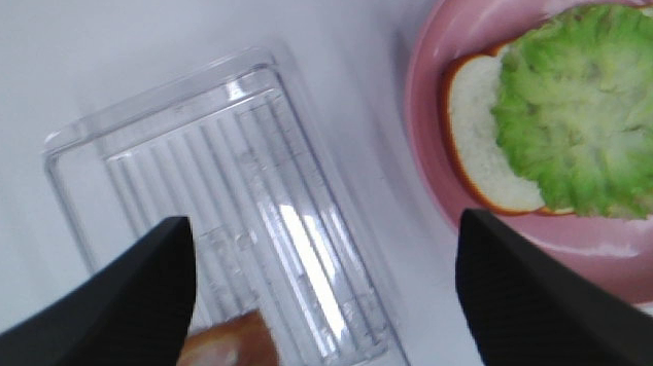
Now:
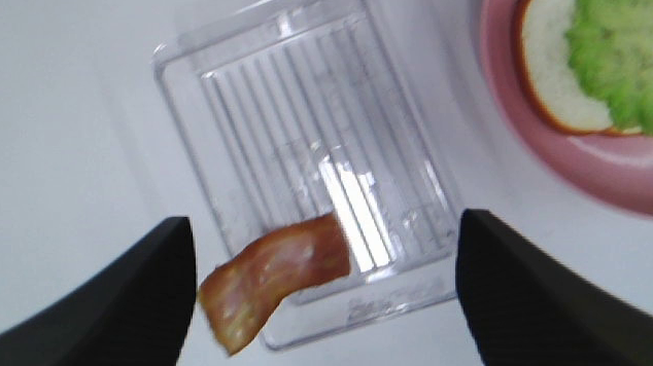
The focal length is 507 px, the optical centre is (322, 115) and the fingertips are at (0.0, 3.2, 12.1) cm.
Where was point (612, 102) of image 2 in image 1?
[542, 181]
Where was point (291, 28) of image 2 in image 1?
[208, 105]
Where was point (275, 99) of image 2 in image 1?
[191, 182]
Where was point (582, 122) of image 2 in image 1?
[514, 203]
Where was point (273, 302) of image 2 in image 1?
out of view
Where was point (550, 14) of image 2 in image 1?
[476, 89]
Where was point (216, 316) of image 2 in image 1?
out of view
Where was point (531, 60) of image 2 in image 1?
[459, 136]
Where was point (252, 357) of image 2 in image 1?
out of view
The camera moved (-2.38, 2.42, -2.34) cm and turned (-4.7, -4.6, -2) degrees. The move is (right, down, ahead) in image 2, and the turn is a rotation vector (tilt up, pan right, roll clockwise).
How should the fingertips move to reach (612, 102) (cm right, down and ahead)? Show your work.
In image 1: (542, 181)
Lens distortion: small
Corrected for the turn = (542, 181) rotated by (4.7, 4.6, 2) degrees = (588, 149)
Parallax in y = 149 - 102 = 47 px
Pixels from centre = 149 - 115 = 34 px
Depth = (focal length × move down - pixels from centre × move ahead) / parallax = (507 × 2.42 - 34 × (-2.34)) / 47 = (1226.94 - (-79.56)) / 47 = 1306.5 / 47 = 27.8 cm
Right of the camera ≈ 15.6 cm
Down from the camera ≈ -0.7 cm
From the fingertips = (right, down, depth) - fingertips = (15.6, -0.7, 27.8) - (0.0, 3.2, 12.1) = (15.6, -3.9, 15.7) cm
Would the fingertips close on that exact spot? no
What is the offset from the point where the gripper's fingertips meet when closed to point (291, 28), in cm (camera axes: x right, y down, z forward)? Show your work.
In image 1: (208, 105)
Lens distortion: small
Corrected for the turn = (208, 105) rotated by (4.7, 4.6, 2) degrees = (251, 60)
Parallax in x = 251 - 291 = -40 px
Pixels from centre = 251 - 322 = -71 px
Depth = (focal length × move right - pixels from centre × move ahead) / parallax = (507 × (-2.38) - (-71) × (-2.34)) / (-40) = (-1206.66 - 166.14) / (-40) = -1372.8 / (-40) = 34.3 cm
Right of the camera = (x - centre x) × depth / focal length = (291 - 322) × 34.3 / 507 = -2.1 cm
Down from the camera = (y - centre y) × depth / focal length = (28 - 115) × 34.3 / 507 = -5.9 cm
From the fingertips = (right, down, depth) - fingertips = (-2.1, -5.9, 34.3) - (0.0, 3.2, 12.1) = (-2.1, -9.1, 22.2) cm
Would the fingertips close on that exact spot? no
